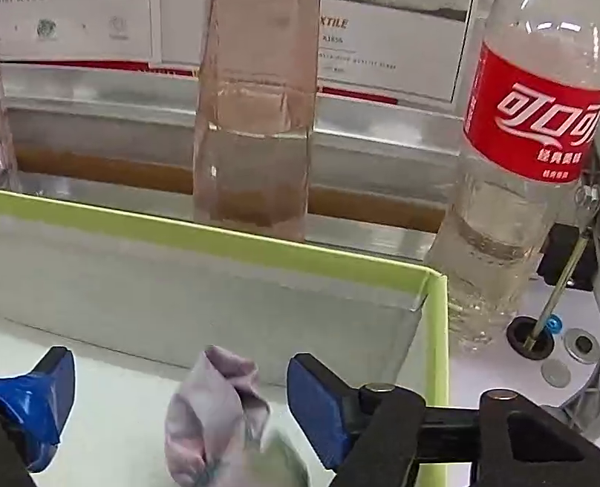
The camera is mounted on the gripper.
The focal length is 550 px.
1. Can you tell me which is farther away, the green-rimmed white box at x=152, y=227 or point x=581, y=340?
point x=581, y=340
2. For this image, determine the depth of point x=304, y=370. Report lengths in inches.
5.0 inches
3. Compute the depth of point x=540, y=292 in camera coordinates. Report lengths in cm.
33.9 centimeters
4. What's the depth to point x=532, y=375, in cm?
28.4 centimeters
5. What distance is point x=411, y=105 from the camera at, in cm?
35.1 centimeters
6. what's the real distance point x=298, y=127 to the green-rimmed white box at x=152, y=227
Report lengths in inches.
3.1 inches
